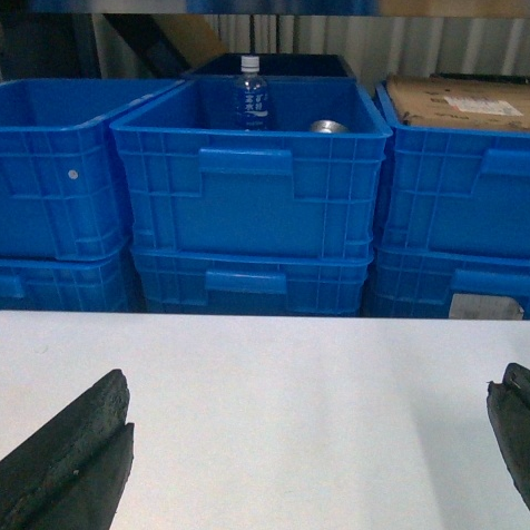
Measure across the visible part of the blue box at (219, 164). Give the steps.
Real span ≈ 29.6 cm
Endpoints: (125, 162), (379, 170)
Span in the image = √((379 - 125)² + (170 - 162)²) = 254 px
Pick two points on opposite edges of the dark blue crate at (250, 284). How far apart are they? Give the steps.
Real span ≈ 29.6 cm
Endpoints: (141, 279), (360, 290)
Span in the image = √((360 - 141)² + (290 - 279)²) = 219 px
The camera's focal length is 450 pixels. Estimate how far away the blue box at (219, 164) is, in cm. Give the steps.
Depth = focal length · real span / span in the image = 450 · 29.6 / 254 = 52.4 cm
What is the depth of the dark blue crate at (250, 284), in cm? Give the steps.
Depth = focal length · real span / span in the image = 450 · 29.6 / 219 = 60.8 cm
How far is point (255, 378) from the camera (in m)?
0.470
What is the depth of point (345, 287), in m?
0.596
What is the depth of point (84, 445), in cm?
8.4
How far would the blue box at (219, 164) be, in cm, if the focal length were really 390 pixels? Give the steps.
Depth = focal length · real span / span in the image = 390 · 29.6 / 254 = 45.4 cm
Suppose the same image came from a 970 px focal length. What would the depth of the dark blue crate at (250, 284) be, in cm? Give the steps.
Depth = focal length · real span / span in the image = 970 · 29.6 / 219 = 131.1 cm
